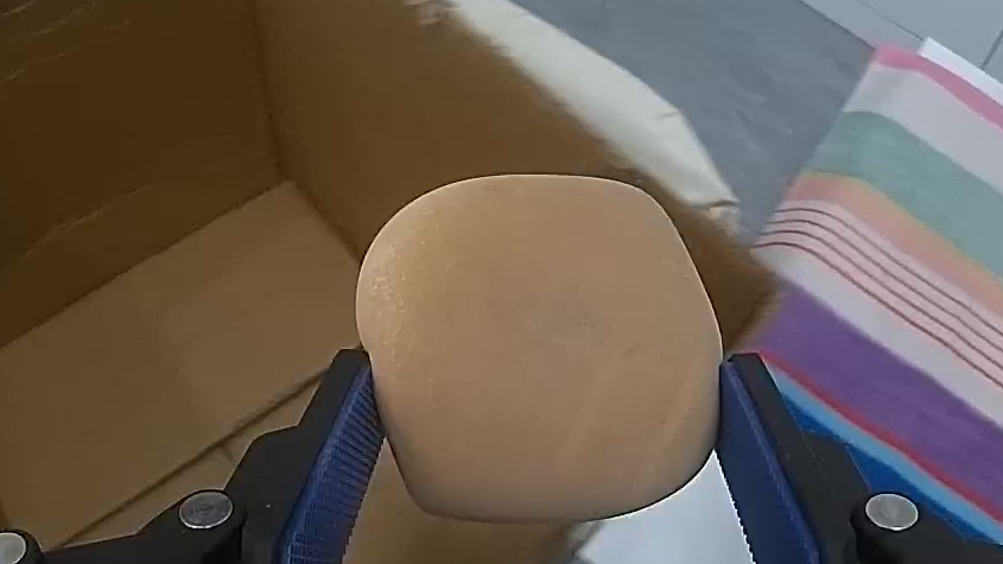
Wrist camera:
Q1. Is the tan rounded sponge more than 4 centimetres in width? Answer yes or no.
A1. yes

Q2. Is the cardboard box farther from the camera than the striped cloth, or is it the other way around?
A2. the striped cloth

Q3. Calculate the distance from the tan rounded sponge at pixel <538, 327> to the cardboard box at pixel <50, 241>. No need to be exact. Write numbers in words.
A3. thirty-six centimetres

